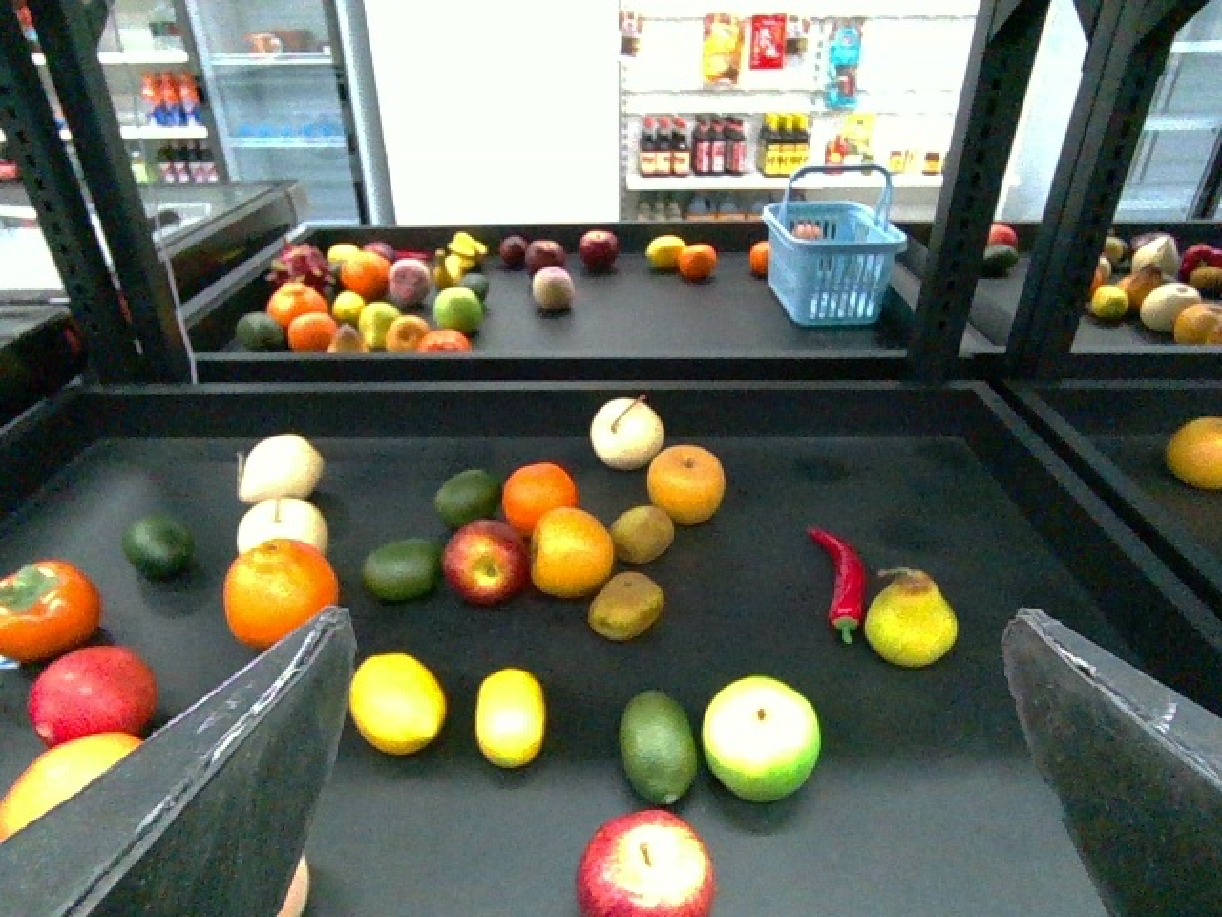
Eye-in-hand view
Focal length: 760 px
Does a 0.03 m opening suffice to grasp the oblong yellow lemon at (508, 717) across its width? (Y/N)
N
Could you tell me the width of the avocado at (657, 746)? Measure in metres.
0.054 m
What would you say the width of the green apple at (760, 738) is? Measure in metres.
0.085 m
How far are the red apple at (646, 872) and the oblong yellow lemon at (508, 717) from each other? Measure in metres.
0.161 m
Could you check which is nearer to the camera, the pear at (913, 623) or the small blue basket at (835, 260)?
the pear
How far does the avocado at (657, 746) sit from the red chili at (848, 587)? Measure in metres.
0.282 m
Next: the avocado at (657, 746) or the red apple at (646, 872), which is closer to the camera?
the red apple
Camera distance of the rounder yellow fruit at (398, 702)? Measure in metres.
0.565 m
